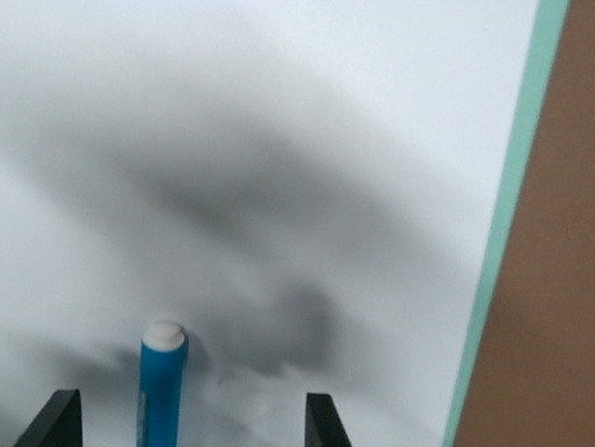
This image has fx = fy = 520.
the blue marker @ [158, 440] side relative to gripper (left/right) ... left
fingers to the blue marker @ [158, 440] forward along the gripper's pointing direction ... 2.7 cm
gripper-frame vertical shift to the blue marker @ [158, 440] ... 2.3 cm down
